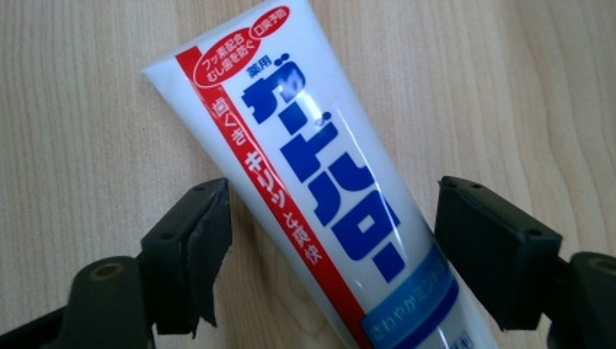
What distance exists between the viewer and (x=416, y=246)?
0.082 m

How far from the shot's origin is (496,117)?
13.0 cm

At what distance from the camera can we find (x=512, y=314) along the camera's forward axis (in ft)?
0.222

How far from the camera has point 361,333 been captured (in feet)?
0.301

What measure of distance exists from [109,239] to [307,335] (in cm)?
7.6

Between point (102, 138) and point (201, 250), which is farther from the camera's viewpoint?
point (102, 138)

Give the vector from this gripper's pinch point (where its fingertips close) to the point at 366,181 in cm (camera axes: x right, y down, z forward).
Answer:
(0.6, -0.5, -3.3)

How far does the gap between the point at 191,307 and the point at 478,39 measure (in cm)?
14.2

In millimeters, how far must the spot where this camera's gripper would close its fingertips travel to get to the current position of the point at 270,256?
32

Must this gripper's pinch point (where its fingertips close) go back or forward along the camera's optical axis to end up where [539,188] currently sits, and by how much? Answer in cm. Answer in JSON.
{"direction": "forward", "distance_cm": 2.0}

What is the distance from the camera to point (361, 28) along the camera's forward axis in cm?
12.2

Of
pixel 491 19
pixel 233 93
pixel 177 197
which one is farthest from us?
pixel 491 19

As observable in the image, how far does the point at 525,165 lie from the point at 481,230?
78 millimetres

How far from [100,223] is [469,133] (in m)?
0.141

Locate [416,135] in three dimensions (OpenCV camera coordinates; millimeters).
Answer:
(43, -15, 124)

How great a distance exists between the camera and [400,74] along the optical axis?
0.124m

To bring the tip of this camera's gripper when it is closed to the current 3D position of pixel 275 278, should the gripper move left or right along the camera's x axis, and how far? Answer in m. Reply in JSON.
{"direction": "left", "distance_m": 0.020}

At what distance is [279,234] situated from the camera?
84mm

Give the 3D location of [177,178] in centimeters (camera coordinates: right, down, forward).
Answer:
(-4.5, 0.1, 10.8)

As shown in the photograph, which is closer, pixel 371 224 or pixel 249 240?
pixel 371 224

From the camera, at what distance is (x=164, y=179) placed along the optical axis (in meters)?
0.108

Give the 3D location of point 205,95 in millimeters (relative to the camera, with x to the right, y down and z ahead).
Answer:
(-28, -22, 88)

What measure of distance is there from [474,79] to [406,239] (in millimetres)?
85

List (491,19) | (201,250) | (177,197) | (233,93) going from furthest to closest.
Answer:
(491,19)
(177,197)
(233,93)
(201,250)

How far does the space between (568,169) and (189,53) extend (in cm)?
15.6

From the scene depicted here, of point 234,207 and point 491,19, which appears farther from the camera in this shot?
point 491,19

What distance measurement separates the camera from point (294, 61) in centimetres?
9.0
